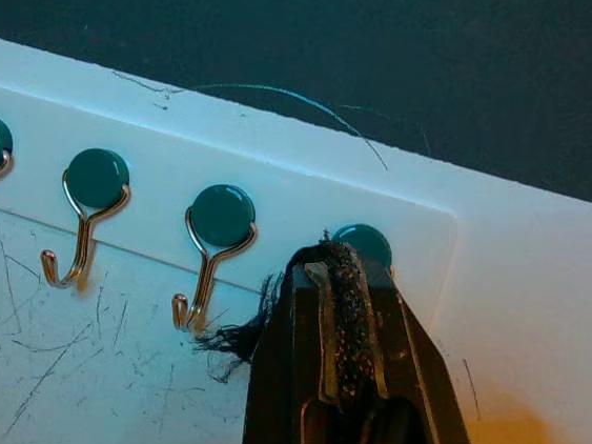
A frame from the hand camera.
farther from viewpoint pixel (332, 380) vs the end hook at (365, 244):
The end hook at (365, 244).
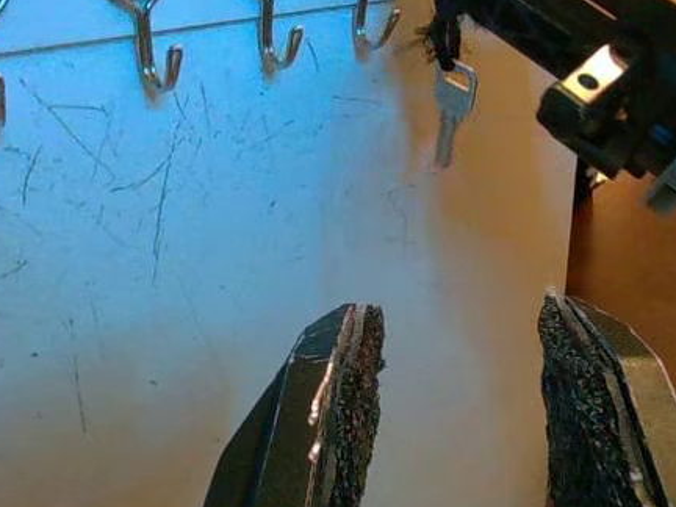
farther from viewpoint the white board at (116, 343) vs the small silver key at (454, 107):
The small silver key.
